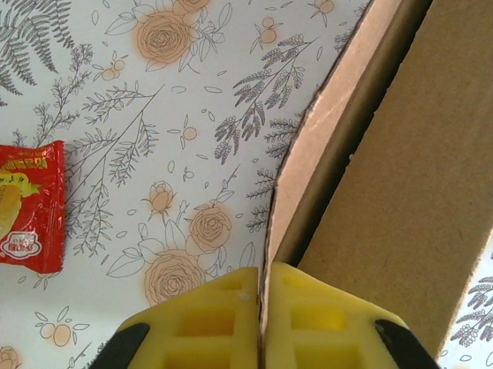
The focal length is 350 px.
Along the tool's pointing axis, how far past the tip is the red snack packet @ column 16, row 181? 12.7 centimeters
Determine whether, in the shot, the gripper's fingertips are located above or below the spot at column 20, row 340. Above
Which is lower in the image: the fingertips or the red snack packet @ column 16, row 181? The fingertips
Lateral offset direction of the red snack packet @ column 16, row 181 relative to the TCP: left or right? Left
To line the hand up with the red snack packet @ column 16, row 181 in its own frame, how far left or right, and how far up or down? 16.2 centimeters left, 4.1 centimeters down
